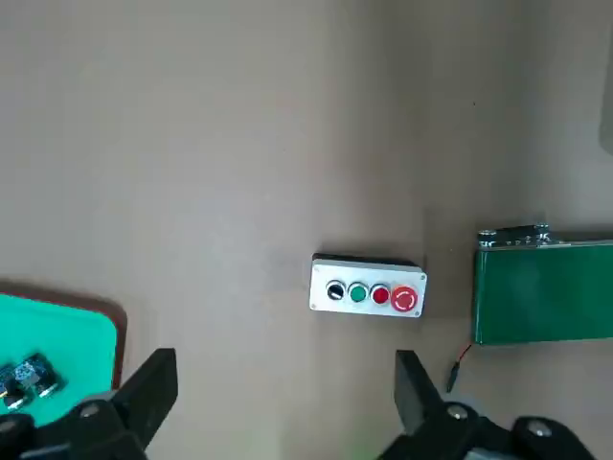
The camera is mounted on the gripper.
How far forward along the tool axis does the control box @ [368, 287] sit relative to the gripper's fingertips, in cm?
About 38.8 cm, forward only.
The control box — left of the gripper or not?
no
